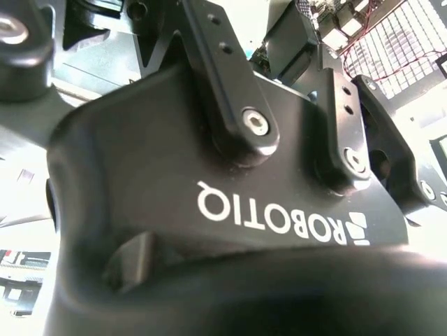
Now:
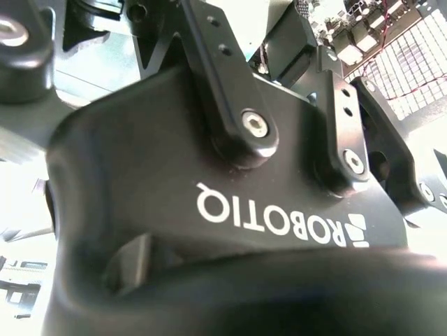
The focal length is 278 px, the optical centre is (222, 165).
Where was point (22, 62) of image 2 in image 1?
moved
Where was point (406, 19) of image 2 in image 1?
[391, 2]
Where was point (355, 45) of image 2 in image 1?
[340, 29]
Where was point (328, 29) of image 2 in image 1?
[313, 13]
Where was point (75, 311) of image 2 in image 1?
on the gripper
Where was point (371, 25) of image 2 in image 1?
[355, 8]
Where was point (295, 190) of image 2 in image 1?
moved
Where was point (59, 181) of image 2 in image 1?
on the gripper
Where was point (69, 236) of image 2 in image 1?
on the gripper
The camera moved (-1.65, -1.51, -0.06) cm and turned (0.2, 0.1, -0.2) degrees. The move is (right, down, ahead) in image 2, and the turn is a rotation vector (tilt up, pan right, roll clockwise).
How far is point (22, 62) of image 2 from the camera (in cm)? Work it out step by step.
Match in image 1: it moved, so can't triangulate
Estimated depth ≈ 7.2 cm
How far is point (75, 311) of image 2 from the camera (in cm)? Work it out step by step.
Match in image 1: it moves with the camera, so can't triangulate
Estimated depth ≈ 5.8 cm
